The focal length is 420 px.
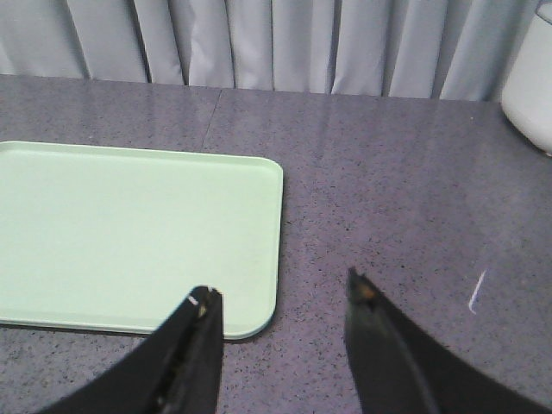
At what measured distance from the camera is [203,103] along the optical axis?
0.69 m

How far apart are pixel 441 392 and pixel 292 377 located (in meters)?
0.28

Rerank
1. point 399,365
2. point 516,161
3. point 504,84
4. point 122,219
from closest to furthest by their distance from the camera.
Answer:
point 399,365, point 122,219, point 516,161, point 504,84

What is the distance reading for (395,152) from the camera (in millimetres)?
590

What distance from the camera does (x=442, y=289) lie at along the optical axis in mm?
395

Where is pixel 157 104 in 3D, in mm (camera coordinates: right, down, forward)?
(-184, -147, 679)

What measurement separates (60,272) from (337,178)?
12.69 inches

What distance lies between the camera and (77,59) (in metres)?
0.73

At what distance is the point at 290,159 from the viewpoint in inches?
22.20

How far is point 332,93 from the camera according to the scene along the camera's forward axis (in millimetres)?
736

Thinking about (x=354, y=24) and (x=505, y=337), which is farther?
(x=354, y=24)

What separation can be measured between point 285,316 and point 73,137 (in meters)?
0.40

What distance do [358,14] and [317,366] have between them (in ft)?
1.72

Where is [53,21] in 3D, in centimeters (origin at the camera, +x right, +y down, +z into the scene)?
(-35.3, -28.2, 68.8)

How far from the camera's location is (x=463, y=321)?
14.46 inches

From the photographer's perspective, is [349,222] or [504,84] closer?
[349,222]

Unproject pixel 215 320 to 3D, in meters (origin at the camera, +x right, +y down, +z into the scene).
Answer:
(-0.014, 0.030, 0.104)

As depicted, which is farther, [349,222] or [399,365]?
[349,222]

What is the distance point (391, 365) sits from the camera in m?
0.08

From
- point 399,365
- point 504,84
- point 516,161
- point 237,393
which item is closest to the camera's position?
point 399,365

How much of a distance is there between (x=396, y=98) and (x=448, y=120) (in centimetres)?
10.0

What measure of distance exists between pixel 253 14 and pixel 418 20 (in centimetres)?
25.4

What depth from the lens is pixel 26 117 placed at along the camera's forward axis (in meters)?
0.62
